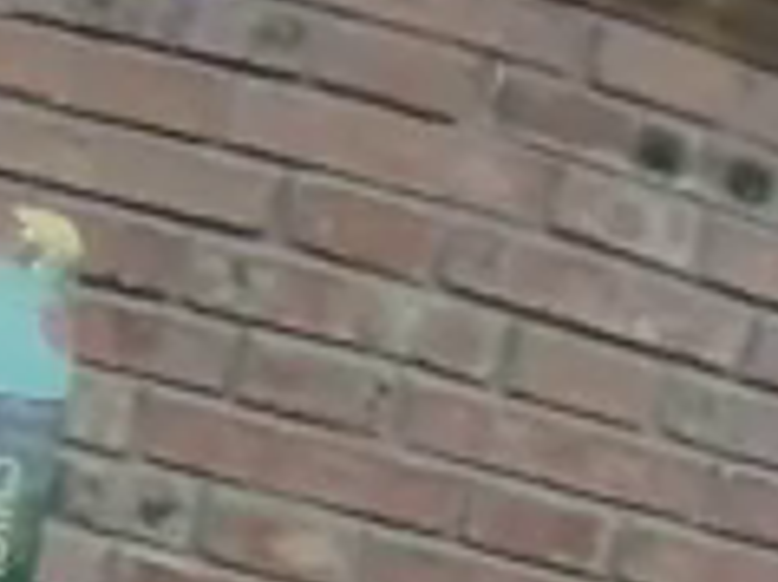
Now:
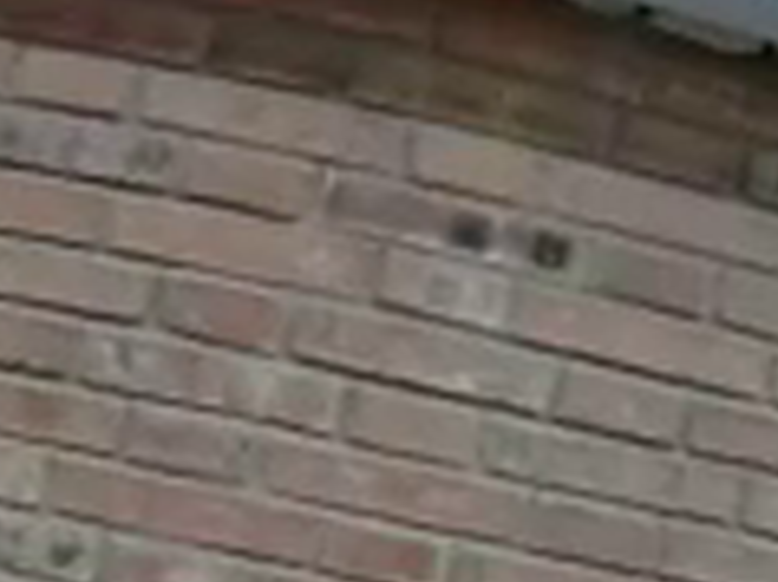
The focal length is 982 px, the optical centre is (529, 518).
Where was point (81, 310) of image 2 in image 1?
[187, 216]
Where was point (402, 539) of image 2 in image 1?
[562, 509]
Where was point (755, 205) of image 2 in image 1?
out of view
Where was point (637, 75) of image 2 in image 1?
out of view
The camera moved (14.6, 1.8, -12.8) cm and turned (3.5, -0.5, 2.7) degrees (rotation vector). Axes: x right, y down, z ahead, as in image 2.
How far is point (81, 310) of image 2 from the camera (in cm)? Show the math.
Match in image 1: (187, 216)
Lens distortion: too large to triangulate
Depth by eye ≈ 83.0 cm
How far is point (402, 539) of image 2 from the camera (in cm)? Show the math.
Match in image 1: (562, 509)
Lens distortion: small
With the camera's turn undone = (562, 509) rotated by (-3.5, 0.5, -2.7) degrees = (572, 567)
Parallax in x = 572 - 402 = 170 px
Pixels from centre = 572 - 529 = 43 px
Depth = (focal length * move right - pixels from centre * move ahead) / parallax = (982 * 14.6 - 43 * (-12.8)) / 170 = (14337.2 - (-550.4)) / 170 = 14887.6 / 170 = 87.6 cm
